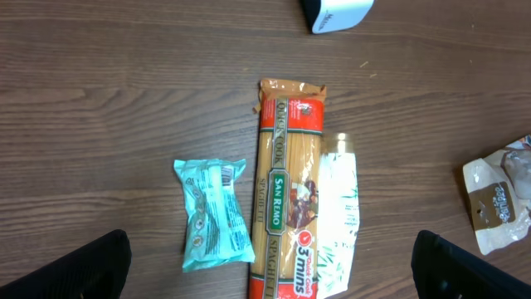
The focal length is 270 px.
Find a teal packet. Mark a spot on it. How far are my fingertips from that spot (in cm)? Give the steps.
Where the fingertips would meet: at (263, 245), depth ~ 9.5 cm
Teal packet: at (218, 240), depth ~ 30.7 cm
Forward = object depth - fingertip depth = 30.7 - 9.5 = 21.2 cm
Right of the fingertips ~ -5.4 cm
Down from the fingertips ~ 6.9 cm
Total distance = sqrt(forward**2 + right**2 + down**2) = sqrt(21.2**2 + (-5.4)**2 + 6.9**2) = 22.9 cm
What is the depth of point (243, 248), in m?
0.314
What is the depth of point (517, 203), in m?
0.444
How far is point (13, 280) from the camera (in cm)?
28.0
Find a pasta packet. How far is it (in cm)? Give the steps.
Pixel: (496, 174)
Edge pixels: (496, 151), (513, 241)
Size in the image = sqrt((513 - 496)**2 + (241 - 151)**2) = 92 px
Physical size ~ 15.2 cm
Distance from the camera = focal length * physical size / size in the image = 270 * 15.2 / 92 = 44.6 cm
